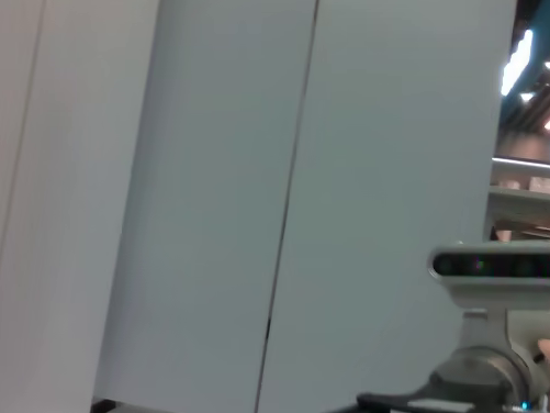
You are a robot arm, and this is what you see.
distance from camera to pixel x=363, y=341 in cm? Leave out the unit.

125

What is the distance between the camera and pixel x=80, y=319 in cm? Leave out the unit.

121

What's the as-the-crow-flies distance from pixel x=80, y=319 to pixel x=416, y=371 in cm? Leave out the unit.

62

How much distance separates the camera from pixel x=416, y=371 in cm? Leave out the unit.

122

